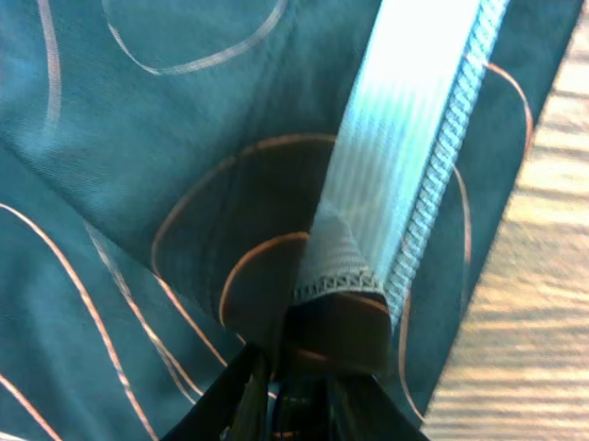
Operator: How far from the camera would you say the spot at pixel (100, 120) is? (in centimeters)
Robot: around 9.1 centimeters
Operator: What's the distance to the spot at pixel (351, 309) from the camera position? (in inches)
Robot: around 3.2 inches
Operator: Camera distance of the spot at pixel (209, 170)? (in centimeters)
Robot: around 9.1 centimeters
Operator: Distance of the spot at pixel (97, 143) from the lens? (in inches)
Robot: around 3.6 inches
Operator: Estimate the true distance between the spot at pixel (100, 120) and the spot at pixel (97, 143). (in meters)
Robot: around 0.005 meters
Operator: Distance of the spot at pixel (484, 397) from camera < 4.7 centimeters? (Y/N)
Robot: N
